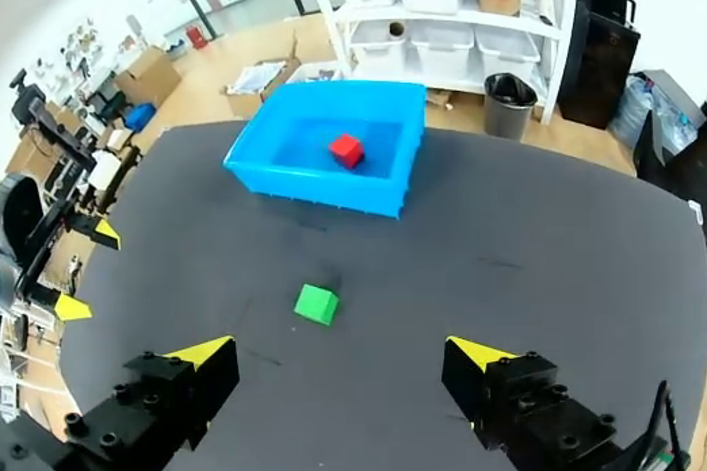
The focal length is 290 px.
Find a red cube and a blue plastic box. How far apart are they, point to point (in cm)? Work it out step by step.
Red cube: pixel (348, 152), depth ≈ 33.6 cm
Blue plastic box: pixel (279, 156), depth ≈ 40.7 cm
Gap across the image ≈ 10.6 cm
Depth gap = 40.7 - 33.6 = 7.1 cm
Total distance = √(gap across the image² + depth gap²) = √(10.6² + 7.1²) = 12.8 cm
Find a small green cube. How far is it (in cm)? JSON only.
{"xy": [318, 303], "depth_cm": 26.6}
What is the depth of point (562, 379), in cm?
19.8
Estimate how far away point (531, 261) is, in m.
0.257
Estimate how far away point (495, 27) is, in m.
1.020
